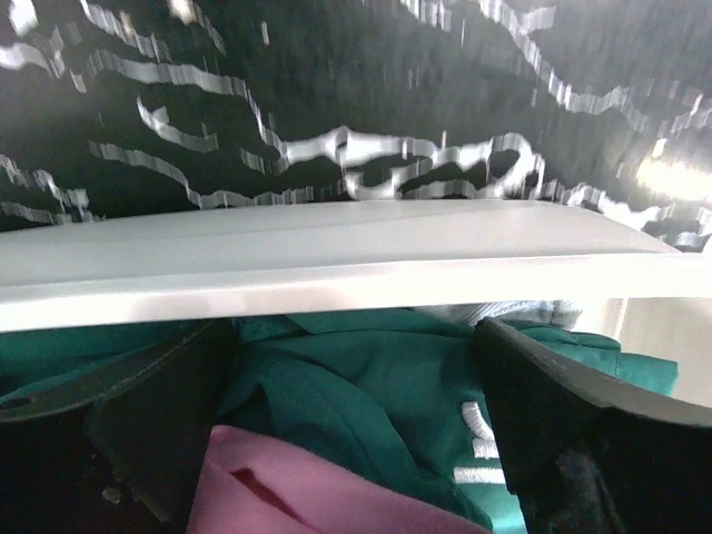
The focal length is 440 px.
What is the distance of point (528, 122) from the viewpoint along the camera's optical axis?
156mm

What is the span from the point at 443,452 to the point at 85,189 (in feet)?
0.546

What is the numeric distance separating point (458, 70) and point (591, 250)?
0.248 feet

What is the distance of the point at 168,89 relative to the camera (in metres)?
0.146

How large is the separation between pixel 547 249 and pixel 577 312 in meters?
0.095

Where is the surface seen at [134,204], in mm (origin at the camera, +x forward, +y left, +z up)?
(171, 88, 26)

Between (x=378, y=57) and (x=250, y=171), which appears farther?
(x=250, y=171)

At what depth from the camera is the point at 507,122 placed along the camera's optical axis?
15.6 centimetres

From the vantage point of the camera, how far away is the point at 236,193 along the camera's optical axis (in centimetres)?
16.9

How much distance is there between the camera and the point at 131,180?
165 mm

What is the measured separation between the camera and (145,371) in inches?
3.65

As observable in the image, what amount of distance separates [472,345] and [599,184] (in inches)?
3.36

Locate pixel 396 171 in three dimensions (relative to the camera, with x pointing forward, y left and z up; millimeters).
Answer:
(166, -15, 38)

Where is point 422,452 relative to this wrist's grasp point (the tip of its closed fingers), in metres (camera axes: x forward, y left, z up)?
(0.002, -0.024, -0.044)

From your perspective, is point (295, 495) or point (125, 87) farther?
point (125, 87)

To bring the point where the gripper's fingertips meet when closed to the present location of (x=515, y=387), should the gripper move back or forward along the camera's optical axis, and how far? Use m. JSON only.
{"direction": "back", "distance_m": 0.037}

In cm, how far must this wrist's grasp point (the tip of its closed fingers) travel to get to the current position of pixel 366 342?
0.8

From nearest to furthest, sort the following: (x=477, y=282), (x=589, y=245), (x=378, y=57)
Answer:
(x=477, y=282) → (x=589, y=245) → (x=378, y=57)

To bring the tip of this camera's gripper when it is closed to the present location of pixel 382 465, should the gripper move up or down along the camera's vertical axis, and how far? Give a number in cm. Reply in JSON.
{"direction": "down", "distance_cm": 4.3}

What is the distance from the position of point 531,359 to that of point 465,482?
7.2cm

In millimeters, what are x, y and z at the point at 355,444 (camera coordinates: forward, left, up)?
(138, 1, -55)

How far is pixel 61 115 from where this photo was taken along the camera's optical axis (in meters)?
0.149

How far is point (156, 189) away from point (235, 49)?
0.205ft

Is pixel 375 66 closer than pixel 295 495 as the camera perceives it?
No

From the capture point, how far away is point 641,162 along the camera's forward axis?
167 millimetres

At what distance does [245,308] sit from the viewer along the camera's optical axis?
0.095 metres

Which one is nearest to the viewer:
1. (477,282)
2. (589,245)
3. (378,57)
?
(477,282)
